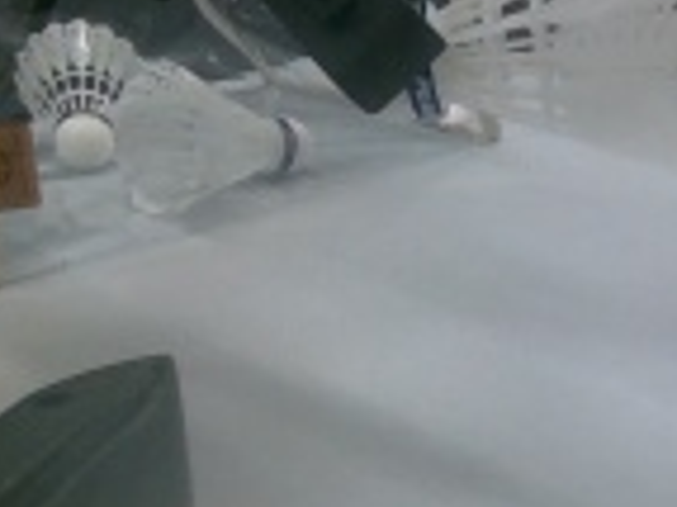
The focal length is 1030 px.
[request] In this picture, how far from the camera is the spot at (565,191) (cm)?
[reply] About 43.4 cm.
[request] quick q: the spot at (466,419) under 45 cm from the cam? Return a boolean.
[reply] True
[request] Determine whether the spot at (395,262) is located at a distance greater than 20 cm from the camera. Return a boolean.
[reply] True
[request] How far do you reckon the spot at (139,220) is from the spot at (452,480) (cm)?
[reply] About 23.0 cm.
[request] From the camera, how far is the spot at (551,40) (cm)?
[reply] About 21.3 cm.
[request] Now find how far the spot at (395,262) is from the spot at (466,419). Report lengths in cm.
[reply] About 11.8 cm.
